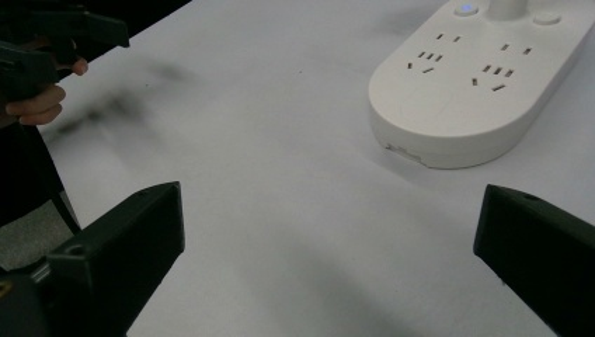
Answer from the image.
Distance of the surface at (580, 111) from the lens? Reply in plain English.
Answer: 18.5 centimeters, roughly.
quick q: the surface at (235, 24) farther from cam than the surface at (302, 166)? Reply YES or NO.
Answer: YES
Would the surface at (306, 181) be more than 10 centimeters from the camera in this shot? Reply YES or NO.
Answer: YES
